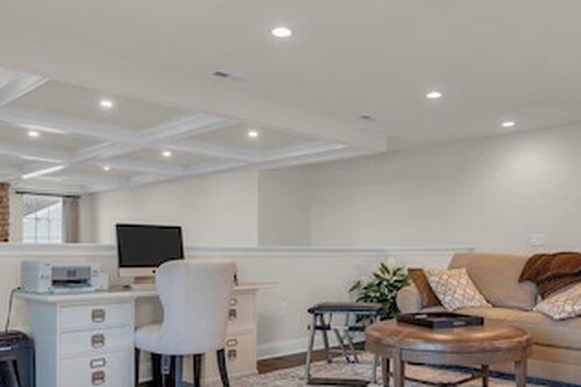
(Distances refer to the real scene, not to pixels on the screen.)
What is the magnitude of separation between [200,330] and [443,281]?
2195 millimetres

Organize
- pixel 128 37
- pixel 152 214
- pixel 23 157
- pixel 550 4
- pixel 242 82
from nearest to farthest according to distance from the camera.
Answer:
pixel 550 4
pixel 128 37
pixel 242 82
pixel 23 157
pixel 152 214

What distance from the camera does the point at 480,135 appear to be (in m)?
6.57

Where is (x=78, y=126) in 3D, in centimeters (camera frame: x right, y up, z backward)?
(-218, 67, -613)

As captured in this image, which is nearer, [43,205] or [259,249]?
[259,249]

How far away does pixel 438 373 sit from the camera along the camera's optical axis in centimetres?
430

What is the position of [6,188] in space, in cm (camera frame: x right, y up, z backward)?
(-508, 3, -1064)

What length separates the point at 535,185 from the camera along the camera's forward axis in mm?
6157

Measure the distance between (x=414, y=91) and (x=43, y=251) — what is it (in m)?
3.22

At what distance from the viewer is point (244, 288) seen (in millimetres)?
4571

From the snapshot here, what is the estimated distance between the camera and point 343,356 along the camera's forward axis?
5.08 meters

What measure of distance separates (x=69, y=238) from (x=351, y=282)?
7.79 metres

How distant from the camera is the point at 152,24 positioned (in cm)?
365

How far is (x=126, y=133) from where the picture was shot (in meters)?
6.57

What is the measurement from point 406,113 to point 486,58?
5.41ft

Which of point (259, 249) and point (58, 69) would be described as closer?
point (58, 69)

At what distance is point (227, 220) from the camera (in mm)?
8789

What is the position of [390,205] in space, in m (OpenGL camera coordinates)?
(1.41, -0.18, -7.66)

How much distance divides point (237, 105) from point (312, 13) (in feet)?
6.03

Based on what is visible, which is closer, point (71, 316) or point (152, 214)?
point (71, 316)

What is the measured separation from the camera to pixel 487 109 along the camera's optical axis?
540 centimetres

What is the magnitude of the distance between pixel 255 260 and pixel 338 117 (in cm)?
175

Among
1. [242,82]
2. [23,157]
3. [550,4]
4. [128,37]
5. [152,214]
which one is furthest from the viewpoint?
[152,214]
